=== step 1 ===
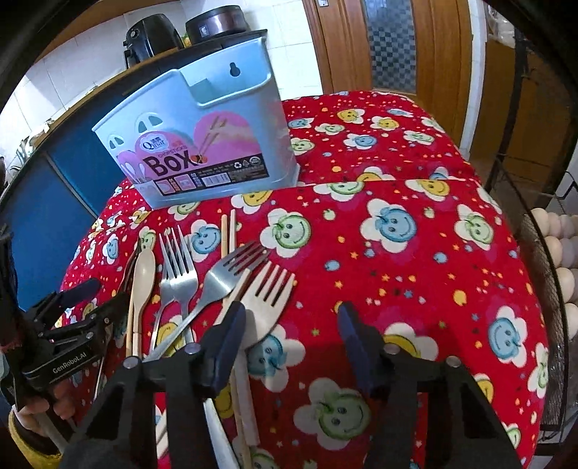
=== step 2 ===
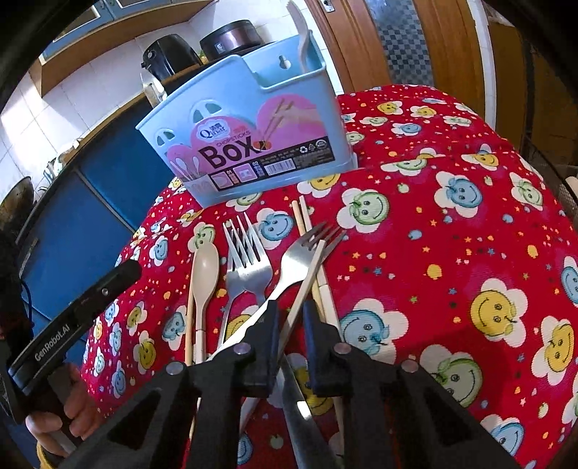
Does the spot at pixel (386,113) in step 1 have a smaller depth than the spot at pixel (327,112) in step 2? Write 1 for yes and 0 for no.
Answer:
0
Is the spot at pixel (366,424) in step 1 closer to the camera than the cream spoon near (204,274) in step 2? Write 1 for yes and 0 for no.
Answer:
1
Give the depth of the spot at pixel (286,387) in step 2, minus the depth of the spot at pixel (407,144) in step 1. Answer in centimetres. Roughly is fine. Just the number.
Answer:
-10
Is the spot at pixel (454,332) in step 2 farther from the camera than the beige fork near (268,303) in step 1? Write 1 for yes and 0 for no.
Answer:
0
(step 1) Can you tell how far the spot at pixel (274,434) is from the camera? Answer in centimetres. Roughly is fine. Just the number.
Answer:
9
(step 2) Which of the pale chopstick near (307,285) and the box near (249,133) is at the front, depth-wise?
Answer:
pale chopstick
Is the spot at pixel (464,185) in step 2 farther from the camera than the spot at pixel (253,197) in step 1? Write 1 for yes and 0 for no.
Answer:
0
